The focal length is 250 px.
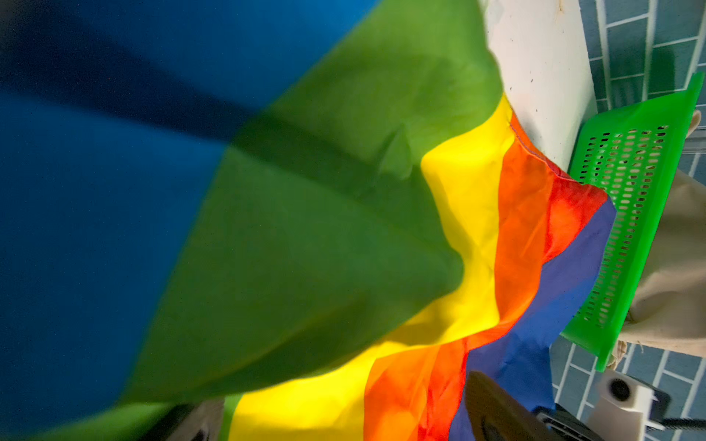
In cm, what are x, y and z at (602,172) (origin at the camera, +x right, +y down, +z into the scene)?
(35.8, -8.5, 34.2)

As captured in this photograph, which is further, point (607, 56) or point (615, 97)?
point (615, 97)

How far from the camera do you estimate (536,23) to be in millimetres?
213

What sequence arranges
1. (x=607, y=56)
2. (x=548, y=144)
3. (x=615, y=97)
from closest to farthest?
(x=548, y=144), (x=607, y=56), (x=615, y=97)

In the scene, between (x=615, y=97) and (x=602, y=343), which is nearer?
(x=602, y=343)

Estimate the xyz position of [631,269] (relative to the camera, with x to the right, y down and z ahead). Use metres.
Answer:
(0.357, 0.036, 0.306)

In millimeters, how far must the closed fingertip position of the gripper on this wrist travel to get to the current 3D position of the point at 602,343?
414

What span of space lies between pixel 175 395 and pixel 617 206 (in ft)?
1.607

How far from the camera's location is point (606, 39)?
1.055 feet

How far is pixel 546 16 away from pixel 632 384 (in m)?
0.346

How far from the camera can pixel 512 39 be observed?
0.193m

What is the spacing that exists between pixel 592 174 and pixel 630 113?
7.7 centimetres

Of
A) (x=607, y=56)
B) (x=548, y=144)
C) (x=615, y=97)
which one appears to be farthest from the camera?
(x=615, y=97)

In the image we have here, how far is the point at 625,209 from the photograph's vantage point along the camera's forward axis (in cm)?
31.9

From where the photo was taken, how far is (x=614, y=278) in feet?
1.046

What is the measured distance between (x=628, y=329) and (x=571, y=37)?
13.68 inches

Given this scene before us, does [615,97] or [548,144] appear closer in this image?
[548,144]

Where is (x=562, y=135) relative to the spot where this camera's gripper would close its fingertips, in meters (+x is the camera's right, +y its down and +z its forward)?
(0.294, -0.179, 0.238)

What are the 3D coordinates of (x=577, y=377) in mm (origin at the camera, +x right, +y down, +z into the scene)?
(544, 305, 574)

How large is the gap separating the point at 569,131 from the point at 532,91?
17.7 cm

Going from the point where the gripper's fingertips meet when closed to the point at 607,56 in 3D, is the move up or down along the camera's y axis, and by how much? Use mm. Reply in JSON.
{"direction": "up", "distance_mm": 287}

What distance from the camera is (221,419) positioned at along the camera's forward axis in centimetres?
9.4

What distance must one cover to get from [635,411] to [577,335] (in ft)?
0.371

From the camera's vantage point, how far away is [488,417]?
8.1 centimetres

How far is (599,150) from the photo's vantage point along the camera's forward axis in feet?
1.137

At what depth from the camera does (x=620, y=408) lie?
0.250 meters
